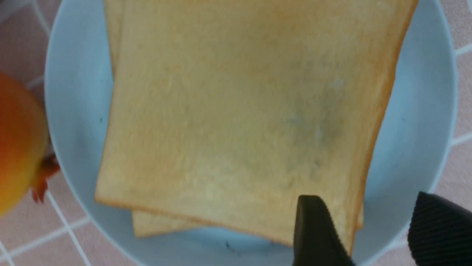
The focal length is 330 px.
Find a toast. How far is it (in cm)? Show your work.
Position in the image: (258, 99)
Edges: (116, 83), (379, 127)
Span in pixels = √((379 - 116)² + (127 - 83)²) = 267 px
True span ≈ 11.4 cm
Distance from the camera = focal length × true span / span in pixels = 330 × 11.4 / 267 = 14.1 cm
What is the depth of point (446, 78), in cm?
15.0
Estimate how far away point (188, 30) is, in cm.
14.6
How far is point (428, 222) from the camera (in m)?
0.108
